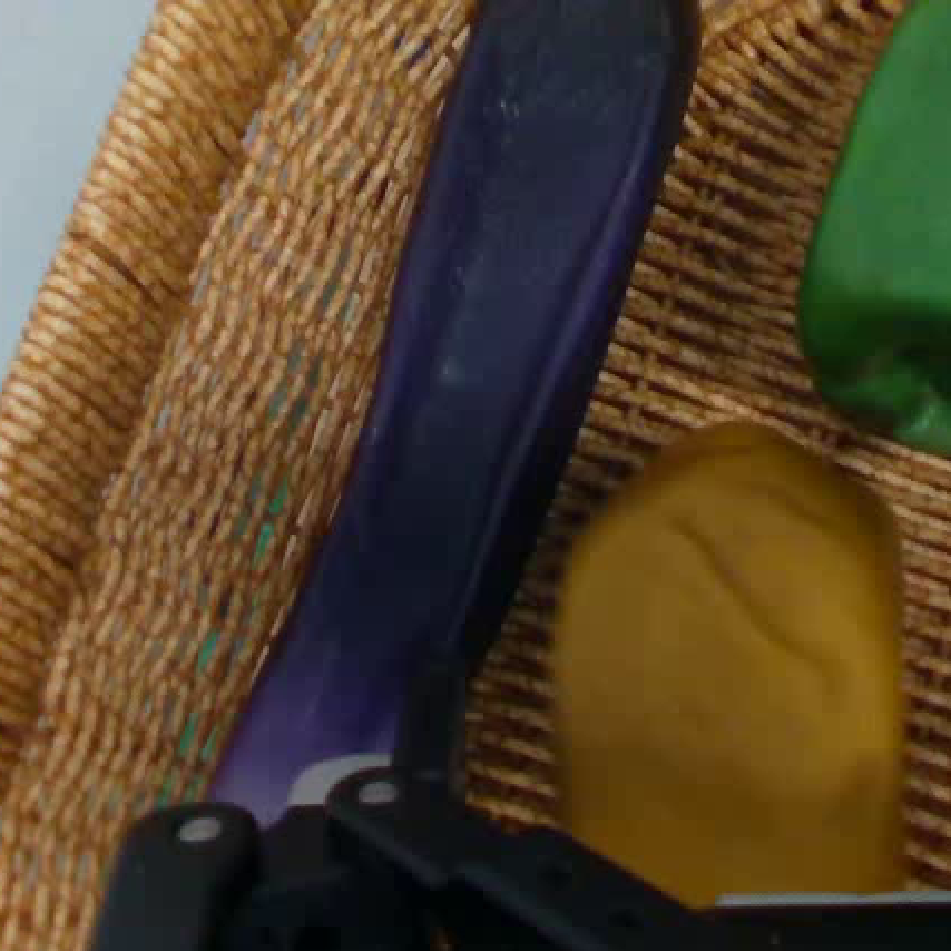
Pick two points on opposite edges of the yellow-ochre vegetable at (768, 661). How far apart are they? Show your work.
Actual span: about 4.7 cm
Opposite edges: (548, 668), (902, 658)
Span in the image = sqrt((902 - 548)^2 + (668 - 658)^2) = 354 px
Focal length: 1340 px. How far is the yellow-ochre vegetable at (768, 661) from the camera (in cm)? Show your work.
Distance = focal length * actual span / span in the image = 1340 * 4.7 / 354 = 17.8 cm
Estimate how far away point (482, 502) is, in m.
0.204
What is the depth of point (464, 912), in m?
0.120
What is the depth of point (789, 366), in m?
0.232
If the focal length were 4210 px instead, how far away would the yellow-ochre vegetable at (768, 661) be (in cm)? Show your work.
Distance = focal length * actual span / span in the image = 4210 * 4.7 / 354 = 55.9 cm
